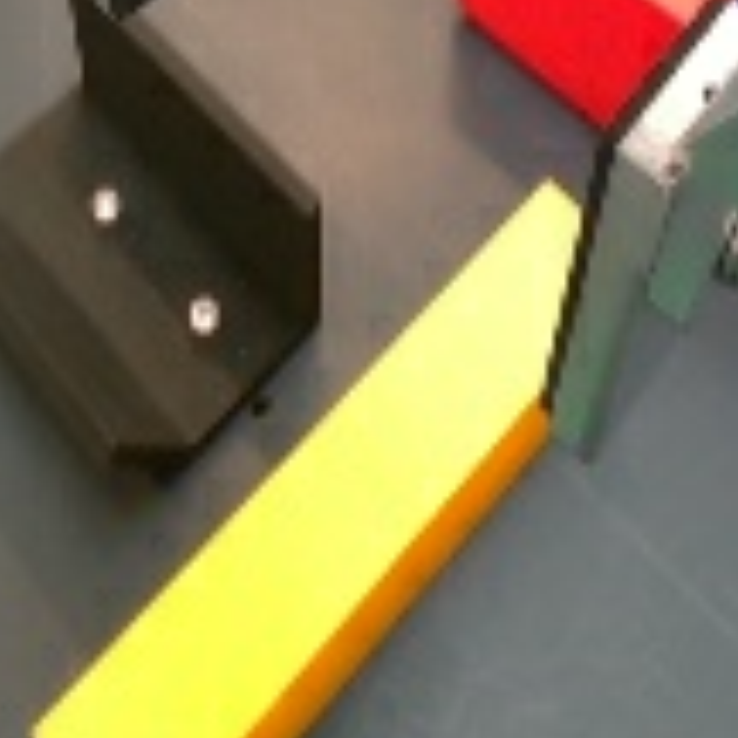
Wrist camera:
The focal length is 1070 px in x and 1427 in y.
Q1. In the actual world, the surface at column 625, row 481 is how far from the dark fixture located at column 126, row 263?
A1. 6.8 in

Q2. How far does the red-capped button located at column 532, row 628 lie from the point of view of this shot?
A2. I can't see the red-capped button here.

